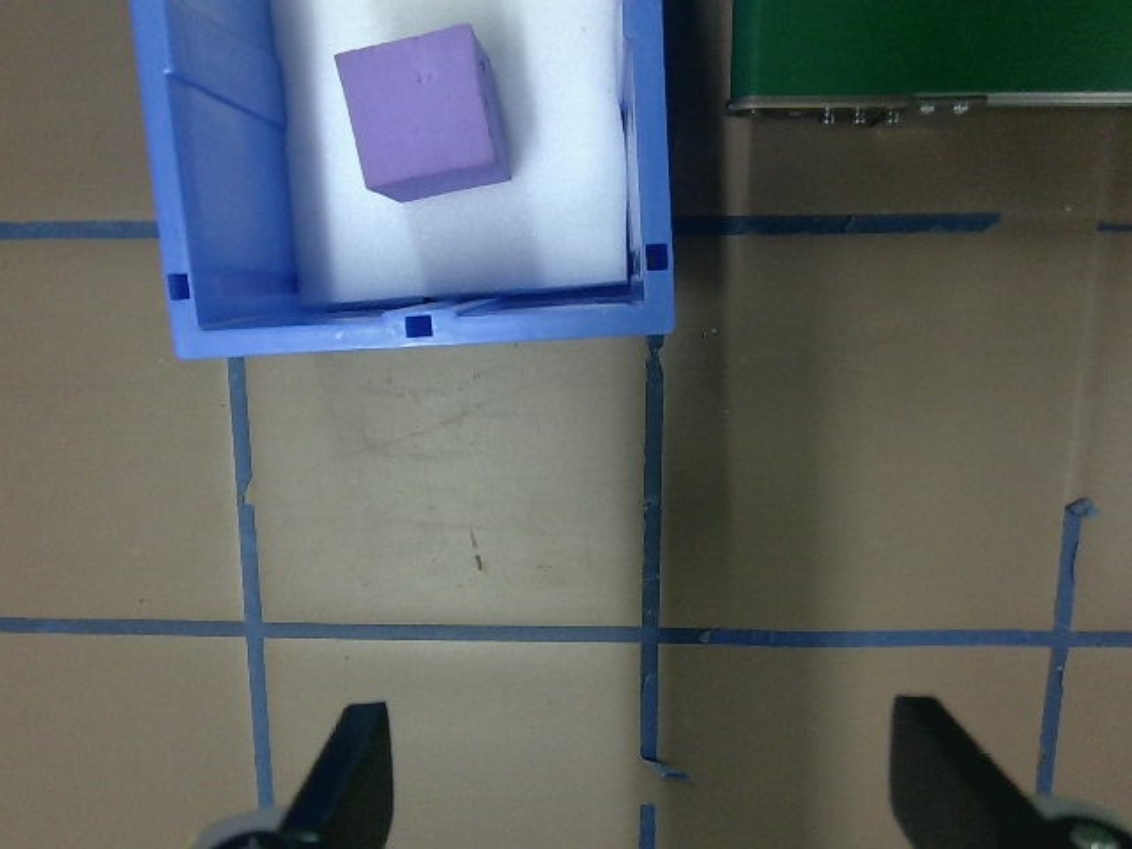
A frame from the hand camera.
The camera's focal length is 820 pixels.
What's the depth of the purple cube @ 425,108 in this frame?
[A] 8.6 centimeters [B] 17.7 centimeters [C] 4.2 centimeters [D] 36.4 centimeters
[D]
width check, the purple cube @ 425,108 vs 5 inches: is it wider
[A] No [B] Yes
[A]
